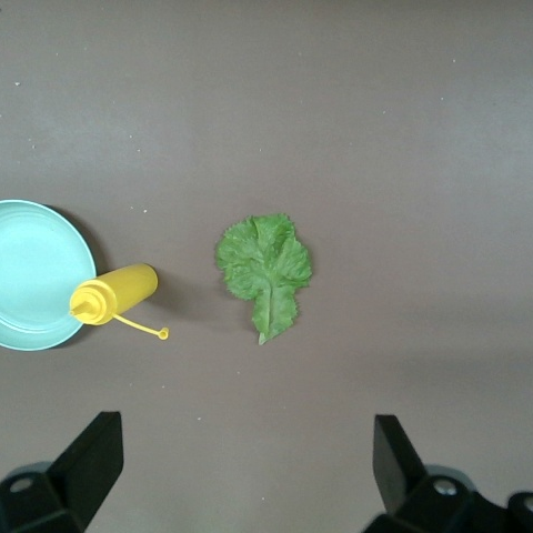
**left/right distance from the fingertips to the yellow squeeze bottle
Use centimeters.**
Left: 15.9 cm

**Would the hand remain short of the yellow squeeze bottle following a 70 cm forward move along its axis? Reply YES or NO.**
NO

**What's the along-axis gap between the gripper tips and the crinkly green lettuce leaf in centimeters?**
39.0 cm

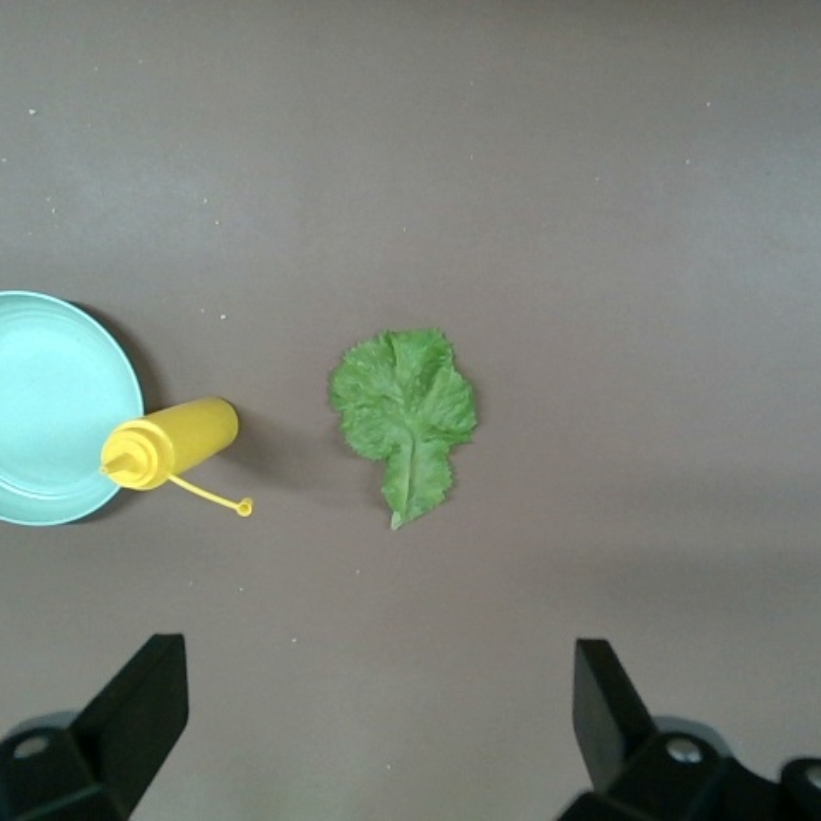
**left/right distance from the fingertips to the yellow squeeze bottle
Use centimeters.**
Left: 16.0 cm

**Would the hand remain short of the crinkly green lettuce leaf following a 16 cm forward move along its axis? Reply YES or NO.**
YES

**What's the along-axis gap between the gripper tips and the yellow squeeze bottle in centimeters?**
28.8 cm

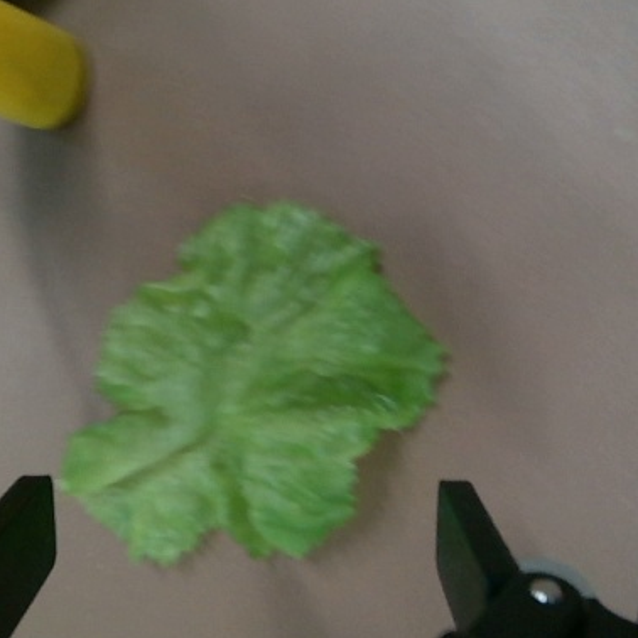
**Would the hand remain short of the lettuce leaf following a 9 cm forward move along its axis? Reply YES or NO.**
NO

